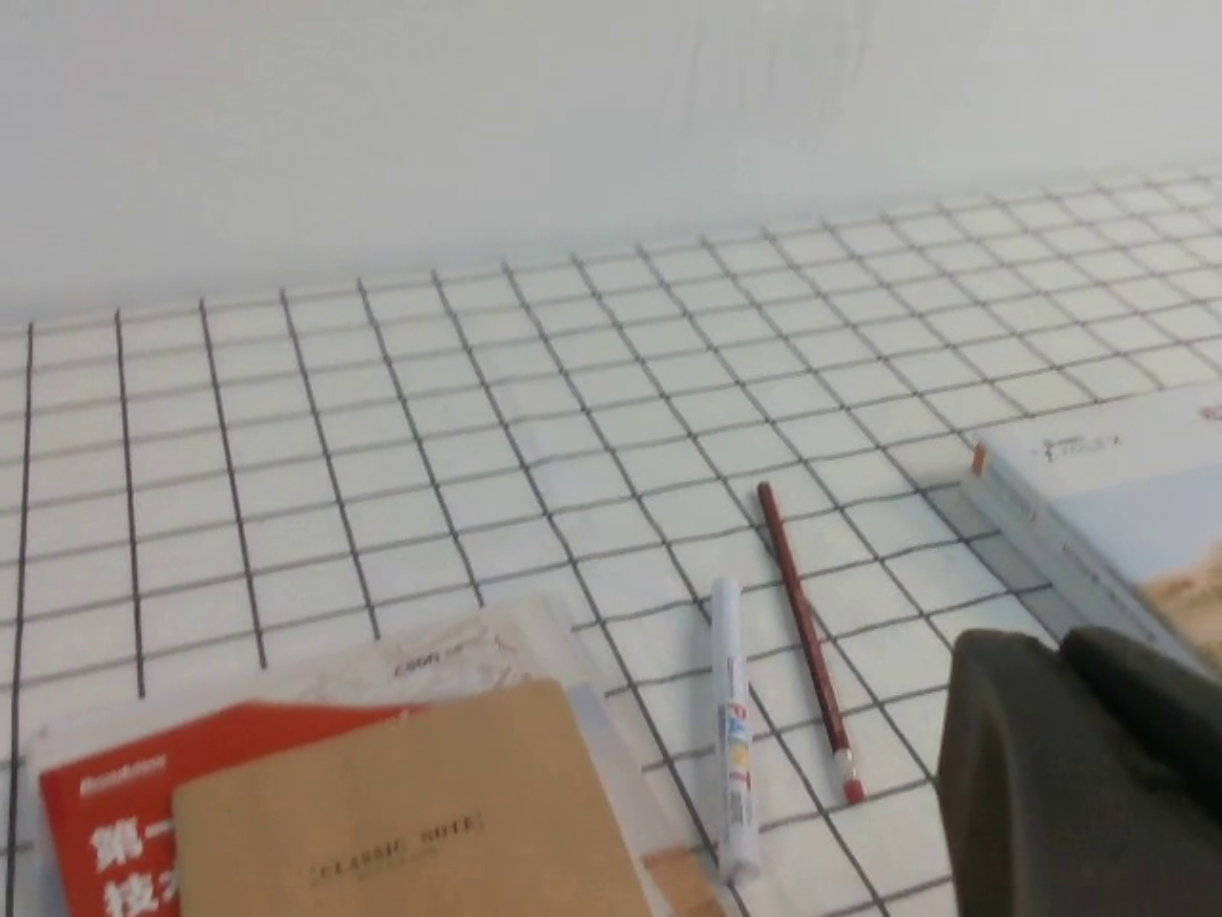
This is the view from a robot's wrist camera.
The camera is 37.2 cm above the table.
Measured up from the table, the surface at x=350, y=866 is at 3.3 cm.
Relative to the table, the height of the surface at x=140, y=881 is 2.4 cm.
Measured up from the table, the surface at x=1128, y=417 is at 3.6 cm.
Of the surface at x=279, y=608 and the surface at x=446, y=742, the surface at x=446, y=742 is higher.
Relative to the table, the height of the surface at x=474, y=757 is 3.6 cm.
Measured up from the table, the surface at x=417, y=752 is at 3.5 cm.
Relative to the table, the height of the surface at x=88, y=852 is 2.4 cm.
